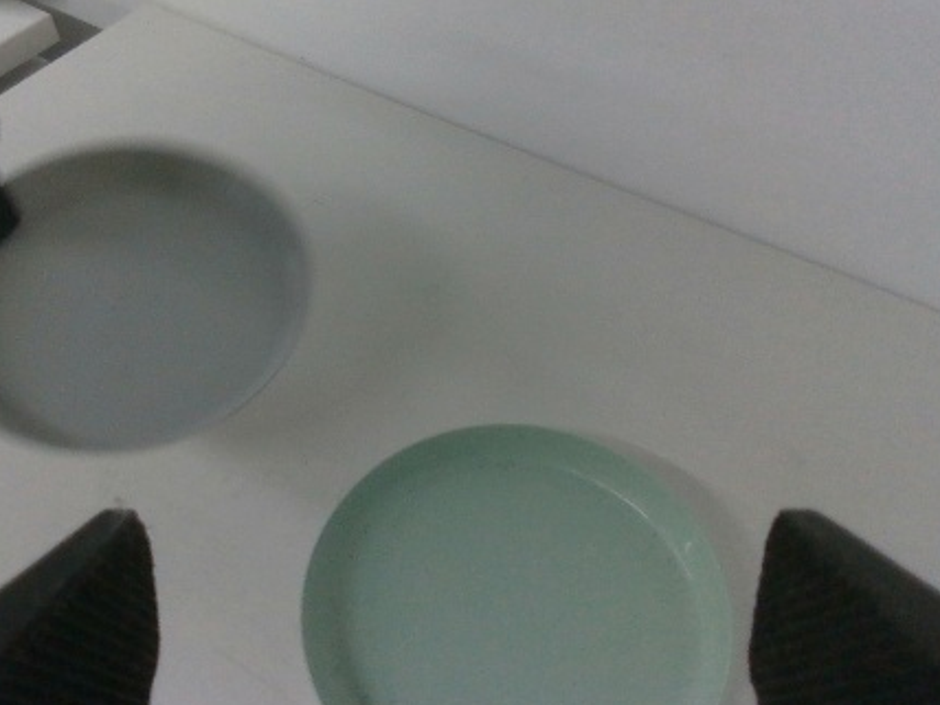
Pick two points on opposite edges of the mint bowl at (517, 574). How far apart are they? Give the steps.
Physical span ≈ 19.9 cm
Opposite edges: (308, 571), (736, 571)
Span in pixels = 736 − 308 = 428 px
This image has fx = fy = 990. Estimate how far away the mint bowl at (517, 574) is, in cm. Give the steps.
Depth = focal length × physical span ÷ span in pixels = 990 × 19.9 ÷ 428 = 46.0 cm
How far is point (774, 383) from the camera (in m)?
0.532
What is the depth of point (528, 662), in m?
0.438
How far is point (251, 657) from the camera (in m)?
0.449
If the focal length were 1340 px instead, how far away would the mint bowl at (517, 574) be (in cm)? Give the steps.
Depth = focal length × physical span ÷ span in pixels = 1340 × 19.9 ÷ 428 = 62.3 cm
